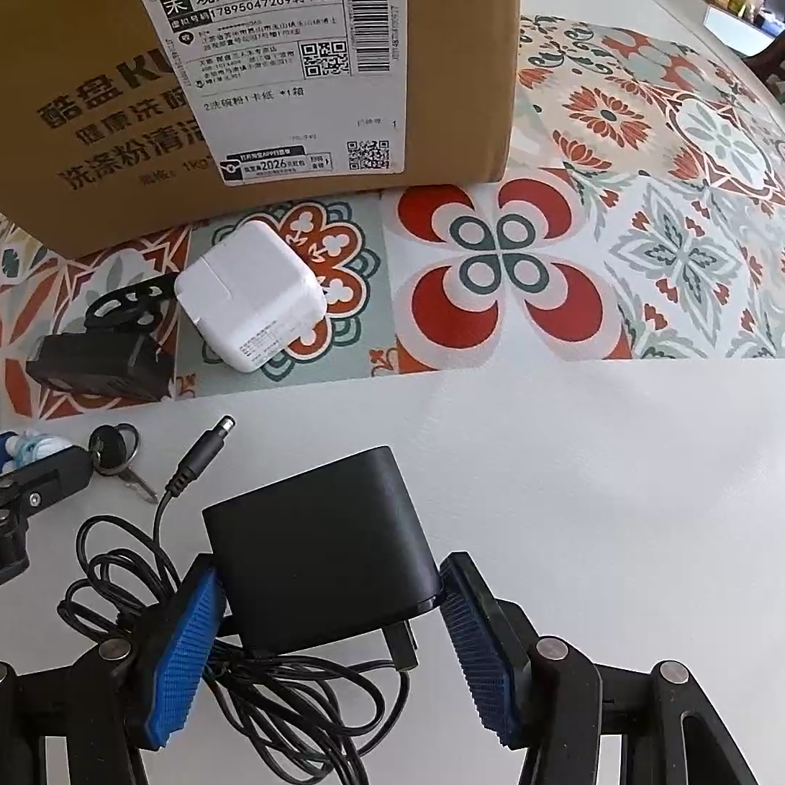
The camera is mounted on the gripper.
[request] Do you know how wide the black power adapter @ [322, 548] is? Use a full sentence.
[reply] For the black power adapter @ [322, 548], the width is 5.0 cm.
[request] What is the Euclidean distance between the cardboard box @ [254, 77] and the white charger @ [250, 296]? Use a full sentence.
[reply] The real-world distance between the cardboard box @ [254, 77] and the white charger @ [250, 296] is approximately 8.0 cm.
[request] What's the distance from my viewpoint to the white charger @ [250, 296]? Use a full sentence.
[reply] The depth of the white charger @ [250, 296] is 14.5 cm.
